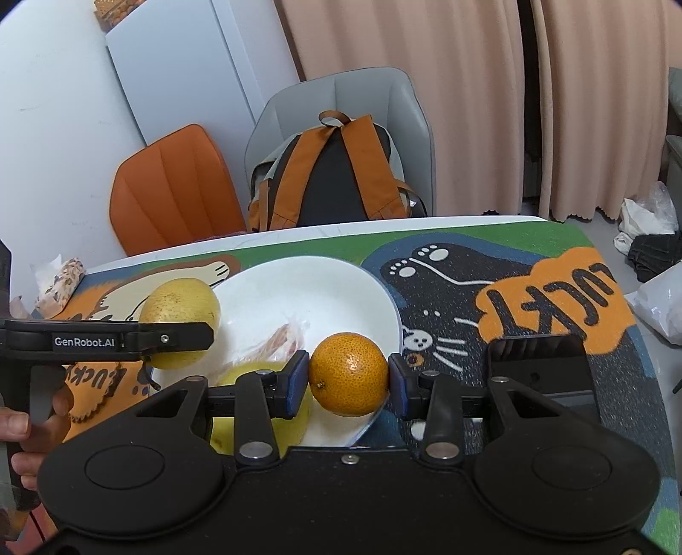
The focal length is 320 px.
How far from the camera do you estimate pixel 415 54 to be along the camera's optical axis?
103.1cm

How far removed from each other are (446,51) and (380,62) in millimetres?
281

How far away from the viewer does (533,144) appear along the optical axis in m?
1.226

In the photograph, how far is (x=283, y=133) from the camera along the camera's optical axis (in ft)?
2.368

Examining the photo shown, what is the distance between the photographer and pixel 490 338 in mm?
224

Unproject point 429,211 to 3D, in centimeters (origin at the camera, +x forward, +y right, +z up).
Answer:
(62.9, 16.4, 14.4)

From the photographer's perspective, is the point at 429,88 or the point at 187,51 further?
the point at 429,88

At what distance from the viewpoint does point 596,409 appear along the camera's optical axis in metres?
0.145

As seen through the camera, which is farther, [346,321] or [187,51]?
[187,51]

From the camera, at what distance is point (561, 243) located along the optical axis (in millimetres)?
275

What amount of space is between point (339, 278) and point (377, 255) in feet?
0.271

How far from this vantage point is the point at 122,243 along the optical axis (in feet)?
3.011

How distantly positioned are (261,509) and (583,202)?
1.788 m

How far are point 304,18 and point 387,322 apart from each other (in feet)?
4.531

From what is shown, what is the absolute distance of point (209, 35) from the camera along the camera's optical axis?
0.695m

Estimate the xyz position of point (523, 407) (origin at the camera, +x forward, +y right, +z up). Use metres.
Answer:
(0.076, 0.049, -0.035)

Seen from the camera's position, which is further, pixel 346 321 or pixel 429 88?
pixel 429 88

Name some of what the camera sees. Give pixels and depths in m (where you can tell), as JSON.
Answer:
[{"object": "cartoon-print mat", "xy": [533, 308], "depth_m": 0.232}, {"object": "pear", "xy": [179, 316]}, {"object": "orange chair", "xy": [171, 192], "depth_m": 0.951}, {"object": "yellow fruit", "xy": [290, 431], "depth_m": 0.157}, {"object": "clear wrapper", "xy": [277, 342]}, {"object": "snack packet", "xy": [60, 286]}]
